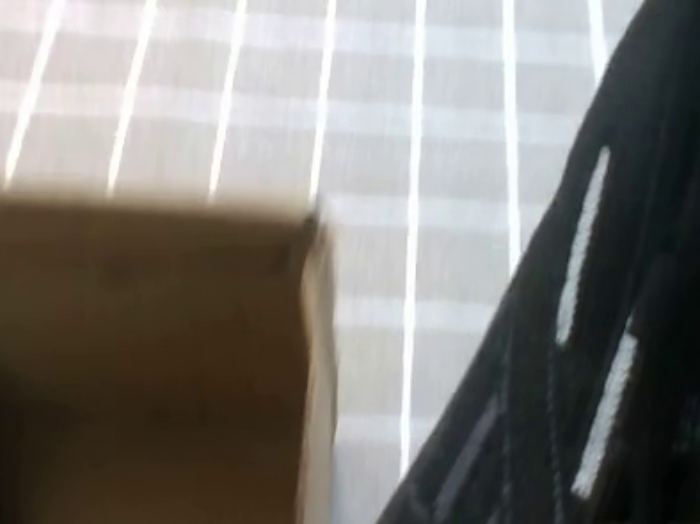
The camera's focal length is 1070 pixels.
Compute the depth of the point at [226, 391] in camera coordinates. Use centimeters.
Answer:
I'd estimate 34.1 cm.
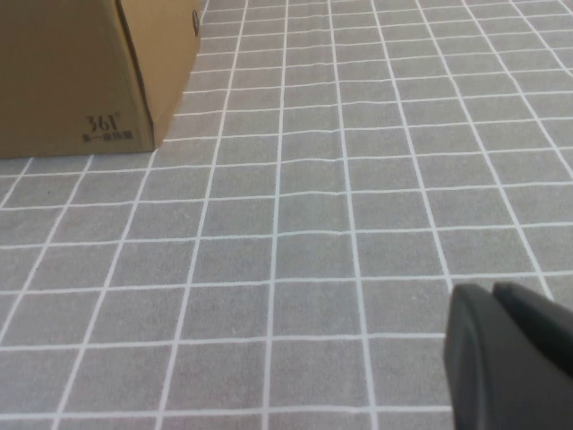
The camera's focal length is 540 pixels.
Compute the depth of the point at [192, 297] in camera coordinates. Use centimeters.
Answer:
I'd estimate 29.7 cm.
